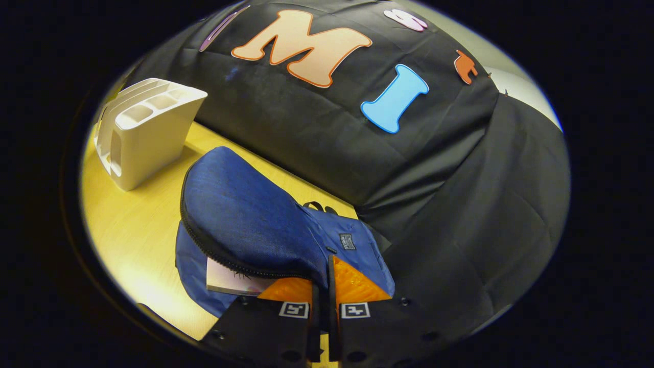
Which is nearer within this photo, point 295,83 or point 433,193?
point 295,83

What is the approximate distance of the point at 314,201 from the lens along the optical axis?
53.9 centimetres

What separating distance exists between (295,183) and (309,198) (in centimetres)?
7.5

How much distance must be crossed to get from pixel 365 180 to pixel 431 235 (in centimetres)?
44.0

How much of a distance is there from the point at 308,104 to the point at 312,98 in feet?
0.078

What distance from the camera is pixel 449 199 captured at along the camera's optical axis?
61.4 centimetres

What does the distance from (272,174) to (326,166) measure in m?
0.187

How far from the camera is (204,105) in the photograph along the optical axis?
395 mm

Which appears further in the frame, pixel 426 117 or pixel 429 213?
pixel 429 213

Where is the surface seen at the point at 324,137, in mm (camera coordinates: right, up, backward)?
(-11, 188, -510)

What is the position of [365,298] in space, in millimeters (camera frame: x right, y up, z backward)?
(23, -75, -76)

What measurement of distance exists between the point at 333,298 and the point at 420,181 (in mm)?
673

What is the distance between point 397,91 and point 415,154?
0.903ft

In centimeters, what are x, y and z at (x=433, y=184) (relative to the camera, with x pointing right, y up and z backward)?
(47.9, 1.8, -63.5)

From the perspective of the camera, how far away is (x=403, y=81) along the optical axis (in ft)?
1.317

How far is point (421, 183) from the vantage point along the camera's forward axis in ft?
2.036

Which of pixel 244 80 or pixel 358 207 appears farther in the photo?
pixel 358 207

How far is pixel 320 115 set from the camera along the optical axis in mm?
469

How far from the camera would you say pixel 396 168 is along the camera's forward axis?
0.579 metres

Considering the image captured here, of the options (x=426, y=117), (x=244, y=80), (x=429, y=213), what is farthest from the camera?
(x=429, y=213)

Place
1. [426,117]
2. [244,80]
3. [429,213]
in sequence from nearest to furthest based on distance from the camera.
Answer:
[244,80], [426,117], [429,213]

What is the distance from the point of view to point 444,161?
57.6 centimetres

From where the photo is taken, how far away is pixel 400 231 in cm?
73.1
